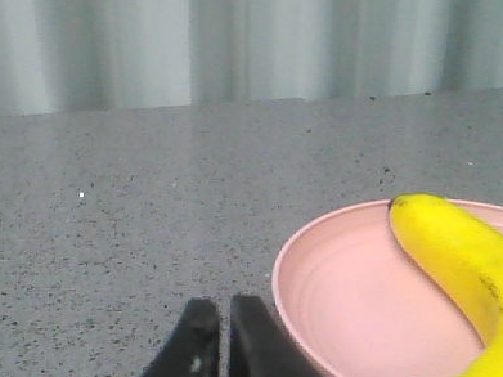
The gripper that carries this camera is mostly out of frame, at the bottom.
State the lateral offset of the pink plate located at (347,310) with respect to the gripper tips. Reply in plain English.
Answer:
7.4cm right, approximately.
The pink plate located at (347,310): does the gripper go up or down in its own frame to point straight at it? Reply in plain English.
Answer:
Move down.
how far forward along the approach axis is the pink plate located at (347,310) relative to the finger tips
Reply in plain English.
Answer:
The pink plate located at (347,310): 20.9cm.
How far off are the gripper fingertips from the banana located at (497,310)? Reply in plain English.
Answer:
Around 22.0cm to the banana located at (497,310).
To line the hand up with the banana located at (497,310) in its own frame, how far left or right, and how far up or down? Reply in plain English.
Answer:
Move 13.0cm right and 8.2cm down.
